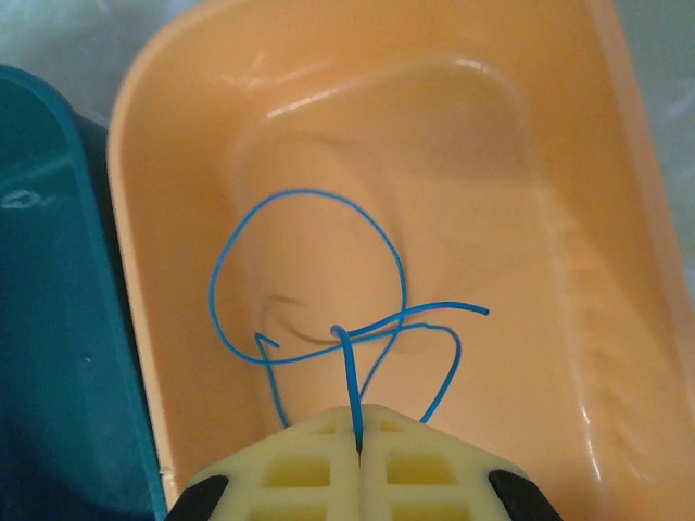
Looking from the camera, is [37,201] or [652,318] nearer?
[652,318]

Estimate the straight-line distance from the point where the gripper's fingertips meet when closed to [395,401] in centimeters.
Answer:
9.7

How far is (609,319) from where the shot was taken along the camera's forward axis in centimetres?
14.3

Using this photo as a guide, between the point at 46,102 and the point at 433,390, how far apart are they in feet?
0.62

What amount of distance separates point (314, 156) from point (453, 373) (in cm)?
11.3

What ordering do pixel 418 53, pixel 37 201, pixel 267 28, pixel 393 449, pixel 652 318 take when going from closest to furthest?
pixel 393 449, pixel 652 318, pixel 267 28, pixel 418 53, pixel 37 201

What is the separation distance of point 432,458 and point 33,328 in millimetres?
252

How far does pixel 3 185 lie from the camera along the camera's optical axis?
231 millimetres

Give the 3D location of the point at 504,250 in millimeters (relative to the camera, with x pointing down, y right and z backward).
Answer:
(-5, 63, -173)

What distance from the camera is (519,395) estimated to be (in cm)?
17.2

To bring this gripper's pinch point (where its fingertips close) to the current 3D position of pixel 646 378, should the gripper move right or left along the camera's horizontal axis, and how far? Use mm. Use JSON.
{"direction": "right", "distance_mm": 87}

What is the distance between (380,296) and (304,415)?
65mm

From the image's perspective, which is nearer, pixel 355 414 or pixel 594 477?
pixel 355 414

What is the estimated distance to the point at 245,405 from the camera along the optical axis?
0.18 m

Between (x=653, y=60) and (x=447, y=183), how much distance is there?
0.298ft

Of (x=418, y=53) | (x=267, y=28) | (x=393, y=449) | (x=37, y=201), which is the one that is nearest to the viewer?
(x=393, y=449)

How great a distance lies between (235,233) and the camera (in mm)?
193

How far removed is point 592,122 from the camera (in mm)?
125

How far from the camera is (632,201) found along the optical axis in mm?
114

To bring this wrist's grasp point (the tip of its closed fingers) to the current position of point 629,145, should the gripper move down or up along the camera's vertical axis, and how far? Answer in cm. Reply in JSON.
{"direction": "up", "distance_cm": 6.7}

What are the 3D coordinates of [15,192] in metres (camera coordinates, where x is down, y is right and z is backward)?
(-0.038, -0.187, -0.233)

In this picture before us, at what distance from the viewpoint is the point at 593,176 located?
0.13 metres

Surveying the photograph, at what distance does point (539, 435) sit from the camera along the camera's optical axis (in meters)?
0.17

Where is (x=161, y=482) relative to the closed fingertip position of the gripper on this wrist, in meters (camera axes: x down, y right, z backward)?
(0.039, -0.067, -0.051)

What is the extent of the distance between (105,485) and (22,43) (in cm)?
25.2

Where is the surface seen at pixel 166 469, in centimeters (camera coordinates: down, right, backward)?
(7.1, -6.2, -14.2)

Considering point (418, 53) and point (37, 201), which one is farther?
point (37, 201)
